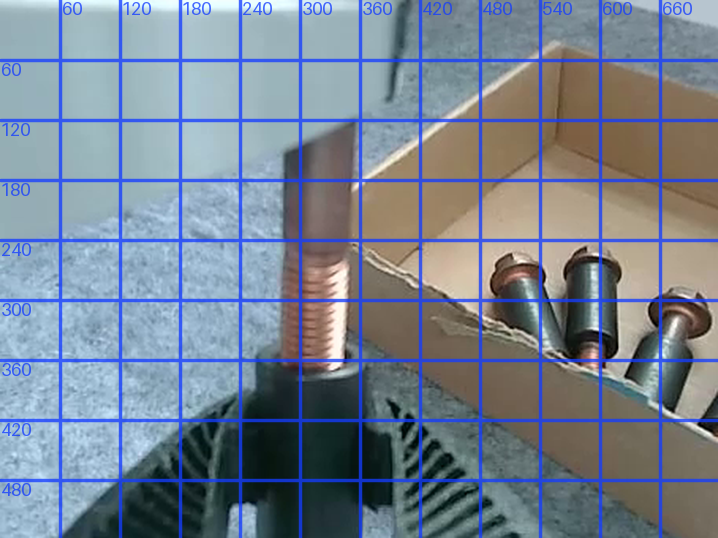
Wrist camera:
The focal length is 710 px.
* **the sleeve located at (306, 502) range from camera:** 11 centimetres
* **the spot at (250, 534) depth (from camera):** 21 centimetres
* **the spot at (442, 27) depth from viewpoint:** 45 centimetres
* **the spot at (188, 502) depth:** 9 centimetres
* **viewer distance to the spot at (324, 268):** 10 centimetres
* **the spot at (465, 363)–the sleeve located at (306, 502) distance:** 12 centimetres
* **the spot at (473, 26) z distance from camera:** 45 centimetres
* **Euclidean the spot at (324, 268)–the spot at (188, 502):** 4 centimetres
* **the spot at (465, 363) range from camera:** 23 centimetres
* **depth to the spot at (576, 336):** 24 centimetres
